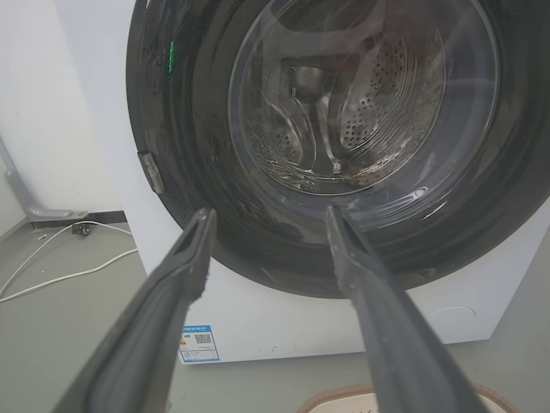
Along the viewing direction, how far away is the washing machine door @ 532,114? Its depth is about 29.2 centimeters.
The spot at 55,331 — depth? 68.4 centimeters.
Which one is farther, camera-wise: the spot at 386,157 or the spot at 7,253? The farther one is the spot at 7,253.
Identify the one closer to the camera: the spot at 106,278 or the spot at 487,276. The spot at 487,276 sits closer.
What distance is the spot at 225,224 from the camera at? Depth: 34.3 centimeters.
